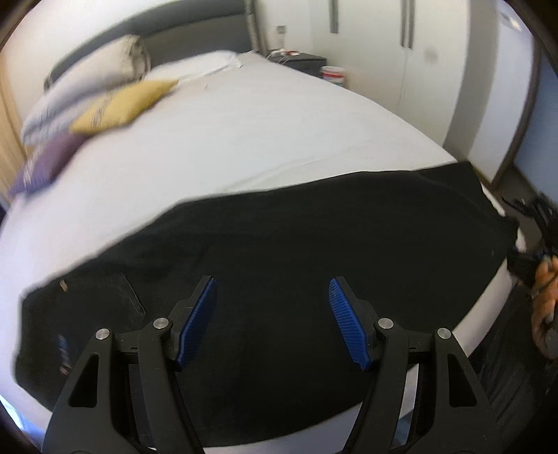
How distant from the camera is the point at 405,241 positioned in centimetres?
27.0

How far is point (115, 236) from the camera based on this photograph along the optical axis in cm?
33.2

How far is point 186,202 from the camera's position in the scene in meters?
0.35

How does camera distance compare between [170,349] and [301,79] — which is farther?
[301,79]

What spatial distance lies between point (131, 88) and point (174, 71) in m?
0.58

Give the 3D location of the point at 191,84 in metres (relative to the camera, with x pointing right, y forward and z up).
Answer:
(-0.505, 1.032, 0.875)

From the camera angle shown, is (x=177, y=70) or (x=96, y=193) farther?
(x=177, y=70)

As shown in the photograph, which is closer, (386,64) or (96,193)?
(96,193)

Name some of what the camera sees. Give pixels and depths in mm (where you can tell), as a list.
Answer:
- yellow cushion (122, 105): 643 mm
- purple cushion (45, 164)
- bed (279, 115): 598 mm
- black pants (279, 265): 266 mm
- grey headboard (195, 38)

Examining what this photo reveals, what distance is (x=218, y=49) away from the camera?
4.300ft

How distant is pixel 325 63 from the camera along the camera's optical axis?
157.0 cm

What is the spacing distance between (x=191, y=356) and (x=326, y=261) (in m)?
0.21

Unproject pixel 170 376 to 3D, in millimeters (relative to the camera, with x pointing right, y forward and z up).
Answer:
(-37, 56, -52)

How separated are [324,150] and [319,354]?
41.3 centimetres

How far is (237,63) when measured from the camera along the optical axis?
4.020 ft

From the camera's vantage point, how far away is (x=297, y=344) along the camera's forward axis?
8.17 inches

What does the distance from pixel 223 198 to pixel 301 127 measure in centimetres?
34.0

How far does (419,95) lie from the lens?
0.98m
